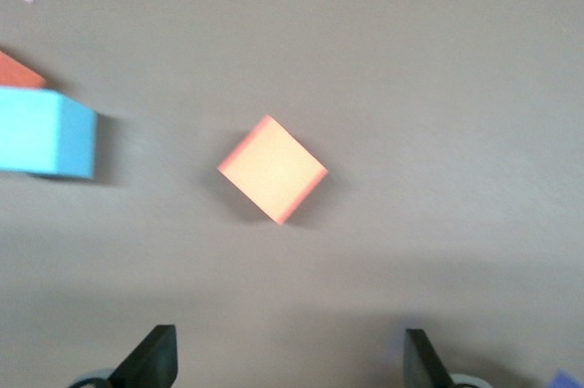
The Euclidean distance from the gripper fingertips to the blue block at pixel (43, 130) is 26.2 centimetres.
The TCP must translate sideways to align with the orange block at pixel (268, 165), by 2.7 centimetres to the left.
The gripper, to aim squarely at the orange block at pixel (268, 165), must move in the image up.
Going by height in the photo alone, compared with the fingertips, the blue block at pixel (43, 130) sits higher.
